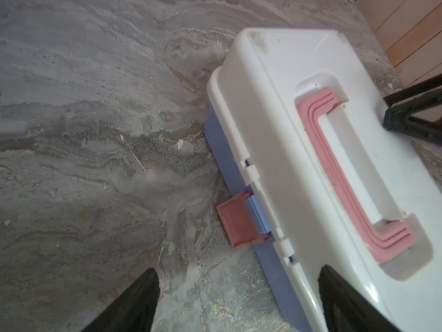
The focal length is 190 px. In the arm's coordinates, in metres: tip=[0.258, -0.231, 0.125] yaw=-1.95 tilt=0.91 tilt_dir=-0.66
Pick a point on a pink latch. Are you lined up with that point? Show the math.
Pink latch: pixel (237, 224)
Where the gripper would land if lowered straight down: (199, 265)
Offset right in the image ≈ 0.032 m
Offset up in the image ≈ 0.038 m
Image right, in the arm's axes = (cos(yaw), sin(yaw)) = (cos(-1.95), sin(-1.95)) = (-0.370, -0.929)
Image up, in the arm's axes = (-sin(yaw), cos(yaw)) = (0.929, -0.370)
Move = offset right * image right + offset up * image up = 0.032 * (-0.370, -0.929) + 0.038 * (0.929, -0.370) = (0.023, -0.044) m
Goal = tip + move = (0.258, -0.231) + (0.023, -0.044) = (0.281, -0.275) m
Length of the move = sqrt(0.023^2 + (-0.044)^2) = 0.050 m
Lined up (within 0.02 m)? 0.050 >= 0.02, so no
